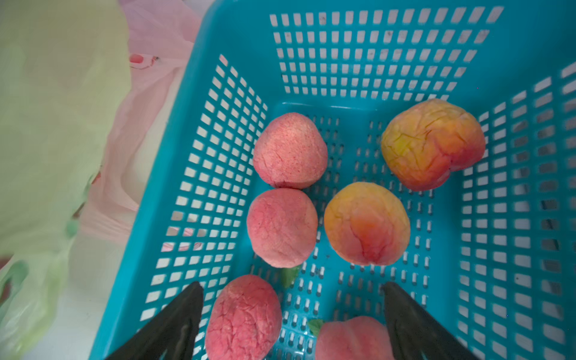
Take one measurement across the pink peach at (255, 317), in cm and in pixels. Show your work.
Real span ≈ 5.7 cm
Edge pixels: (211, 317), (281, 317)
Span in the image = 281 - 211 = 70 px
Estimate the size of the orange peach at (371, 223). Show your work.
Real span ≈ 6.3 cm
Edge pixels: (324, 223), (409, 223)
Span in the image = 409 - 324 = 85 px
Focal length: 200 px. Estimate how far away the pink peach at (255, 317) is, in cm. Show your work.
Depth = focal length × real span / span in the image = 200 × 5.7 / 70 = 16.3 cm
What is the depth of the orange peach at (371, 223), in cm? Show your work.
Depth = focal length × real span / span in the image = 200 × 6.3 / 85 = 14.8 cm
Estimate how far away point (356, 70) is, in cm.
19.7
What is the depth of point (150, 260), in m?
0.14
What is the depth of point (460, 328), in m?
0.16
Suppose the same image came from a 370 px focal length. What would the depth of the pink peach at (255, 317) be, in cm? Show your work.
Depth = focal length × real span / span in the image = 370 × 5.7 / 70 = 30.1 cm
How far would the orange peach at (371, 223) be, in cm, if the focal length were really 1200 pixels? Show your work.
Depth = focal length × real span / span in the image = 1200 × 6.3 / 85 = 88.9 cm
